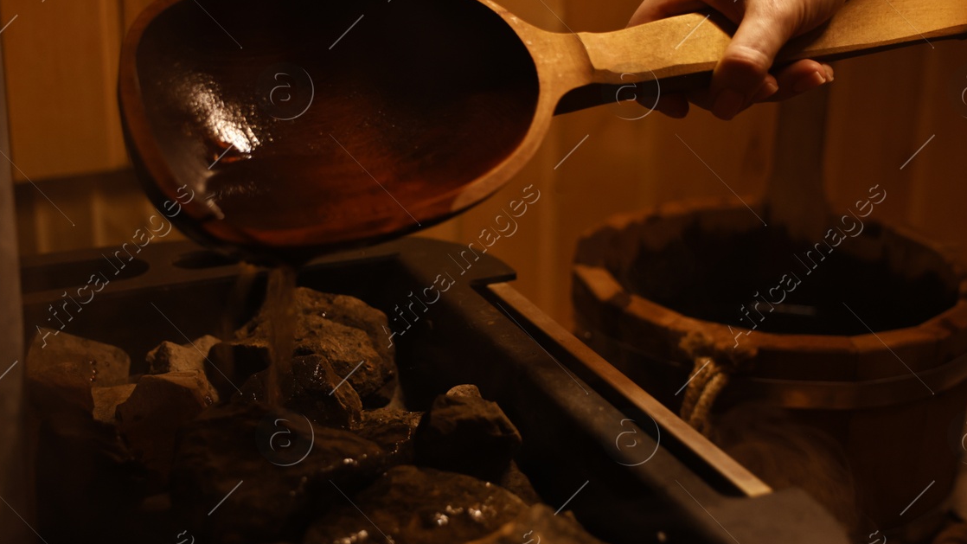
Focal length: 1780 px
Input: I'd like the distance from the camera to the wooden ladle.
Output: 33.3 inches
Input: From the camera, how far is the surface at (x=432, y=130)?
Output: 32.9 inches
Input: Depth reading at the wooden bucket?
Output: 40.0 inches
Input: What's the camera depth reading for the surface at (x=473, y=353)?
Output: 34.5 inches
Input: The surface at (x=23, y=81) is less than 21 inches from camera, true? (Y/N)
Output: N
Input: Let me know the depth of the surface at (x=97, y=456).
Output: 31.7 inches
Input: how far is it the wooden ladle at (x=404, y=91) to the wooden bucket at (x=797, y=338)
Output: 12.0 inches
